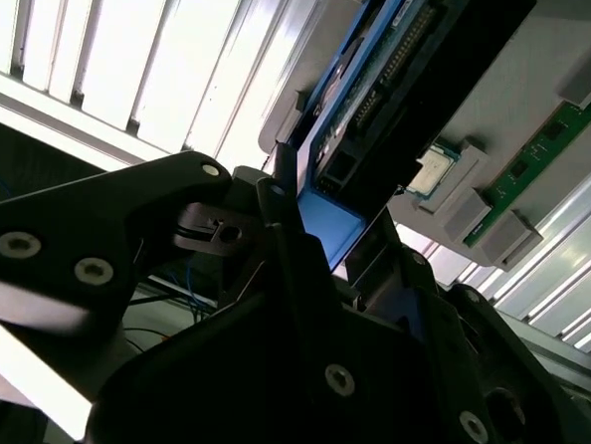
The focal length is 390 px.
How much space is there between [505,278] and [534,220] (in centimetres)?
5.9

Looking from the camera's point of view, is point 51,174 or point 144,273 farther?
point 51,174

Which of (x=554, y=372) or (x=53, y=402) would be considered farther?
(x=554, y=372)

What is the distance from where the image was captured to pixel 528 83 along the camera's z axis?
0.234 metres

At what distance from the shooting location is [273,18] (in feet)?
0.754

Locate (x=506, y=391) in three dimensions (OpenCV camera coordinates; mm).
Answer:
(48, 39, 90)

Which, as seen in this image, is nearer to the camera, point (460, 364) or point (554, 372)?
point (460, 364)

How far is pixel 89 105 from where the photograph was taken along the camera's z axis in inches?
10.38

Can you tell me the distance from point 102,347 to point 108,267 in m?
0.013

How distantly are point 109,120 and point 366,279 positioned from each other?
22.6 cm

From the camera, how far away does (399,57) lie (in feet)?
0.322

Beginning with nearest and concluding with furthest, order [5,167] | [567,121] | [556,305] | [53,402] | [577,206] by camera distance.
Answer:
[53,402], [567,121], [577,206], [556,305], [5,167]

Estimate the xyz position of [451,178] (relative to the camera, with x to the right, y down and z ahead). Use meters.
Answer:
(0.103, -0.029, 0.258)

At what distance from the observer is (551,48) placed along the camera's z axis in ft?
0.736

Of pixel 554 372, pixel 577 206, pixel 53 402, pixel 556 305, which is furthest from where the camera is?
pixel 554 372

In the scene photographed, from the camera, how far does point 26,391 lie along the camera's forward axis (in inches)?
2.54

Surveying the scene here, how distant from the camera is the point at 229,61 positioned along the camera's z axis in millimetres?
244

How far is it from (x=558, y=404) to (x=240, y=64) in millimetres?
230

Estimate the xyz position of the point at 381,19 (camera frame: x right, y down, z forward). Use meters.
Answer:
(0.029, -0.068, 0.130)

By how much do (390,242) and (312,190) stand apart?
0.098ft

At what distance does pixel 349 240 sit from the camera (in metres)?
0.121

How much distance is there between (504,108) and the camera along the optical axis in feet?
0.794

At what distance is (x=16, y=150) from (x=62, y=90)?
114.3 cm
